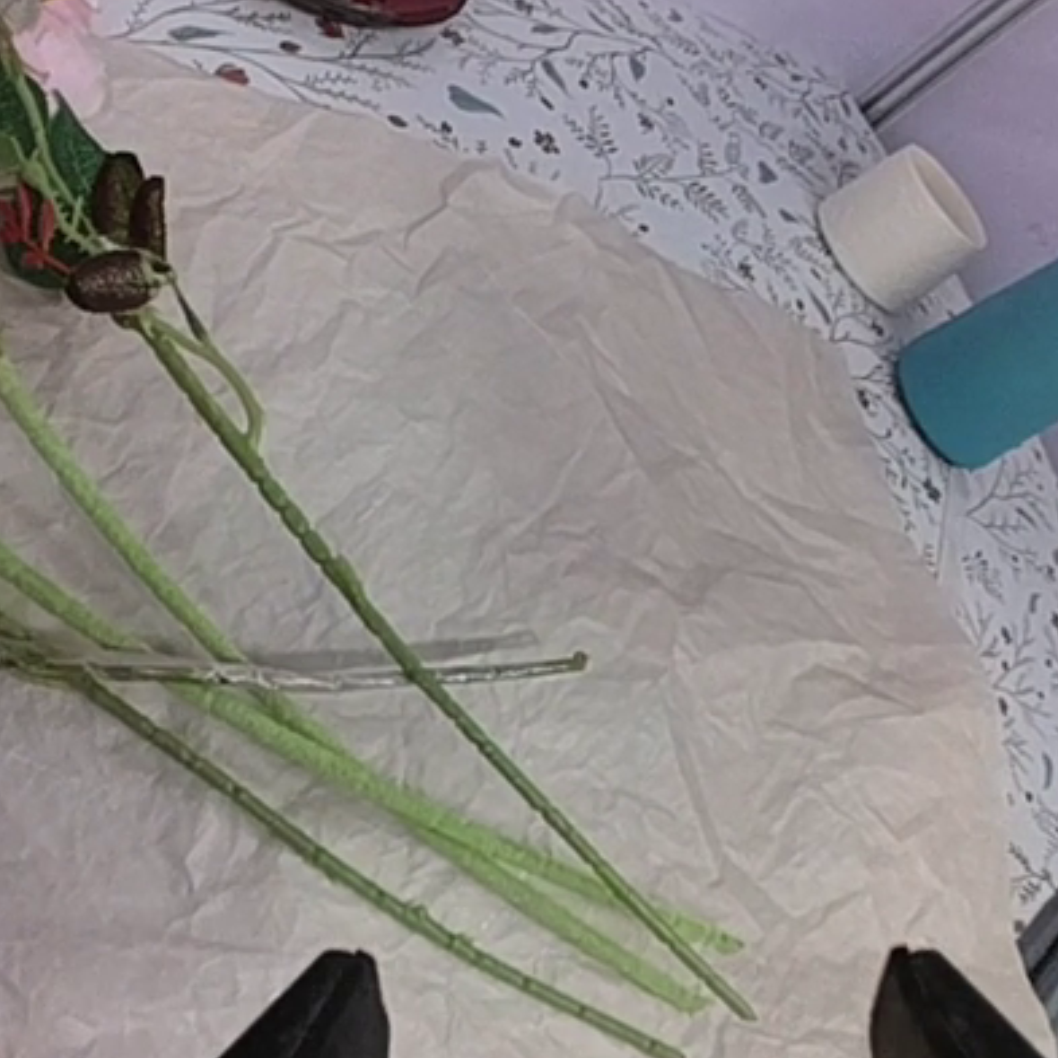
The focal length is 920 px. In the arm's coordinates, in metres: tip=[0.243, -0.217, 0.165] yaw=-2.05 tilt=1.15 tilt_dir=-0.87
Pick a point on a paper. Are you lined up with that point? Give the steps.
Paper: pixel (566, 442)
Spot straight below the gripper: (233, 995)
Gap right in the picture ≈ 0.095 m
Gap up in the picture ≈ 0.214 m
Picture right, in the arm's axes = (cos(yaw), sin(yaw)) = (cos(-2.05), sin(-2.05)) = (-0.461, -0.887)
Picture up, in the arm's axes = (-sin(yaw), cos(yaw)) = (0.887, -0.461)
Move = gap right × picture right + gap up × picture up = 0.095 × (-0.461, -0.887) + 0.214 × (0.887, -0.461) = (0.146, -0.183) m
Goal = tip + move = (0.243, -0.217) + (0.146, -0.183) = (0.389, -0.400) m
Distance to move = √(0.146² + (-0.183)²) = 0.234 m
Lined up (within 0.02 m)? 0.234 ≥ 0.02, so no
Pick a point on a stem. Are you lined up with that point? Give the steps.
Stem: pixel (327, 558)
Spot straight below the gripper: (233, 995)
Gap right in the picture ≈ 0.002 m
Gap up in the picture ≈ 0.116 m
Picture right, in the arm's axes = (cos(yaw), sin(yaw)) = (cos(-2.05), sin(-2.05)) = (-0.461, -0.887)
Picture up, in the arm's axes = (-sin(yaw), cos(yaw)) = (0.887, -0.461)
Move = gap right × picture right + gap up × picture up = 0.002 × (-0.461, -0.887) + 0.116 × (0.887, -0.461) = (0.102, -0.055) m
Goal = tip + move = (0.243, -0.217) + (0.102, -0.055) = (0.345, -0.272) m
Distance to move = √(0.102² + (-0.055)²) = 0.116 m
Lined up (within 0.02 m)? 0.116 ≥ 0.02, so no
